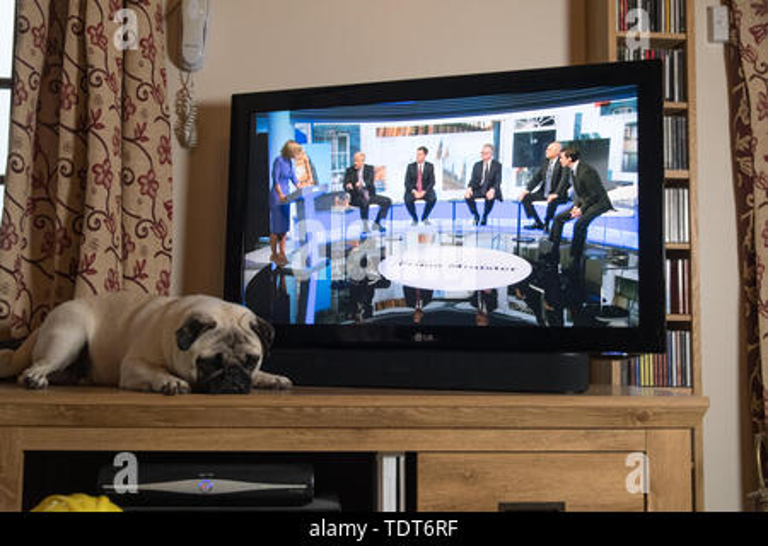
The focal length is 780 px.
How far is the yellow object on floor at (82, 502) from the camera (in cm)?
73.1
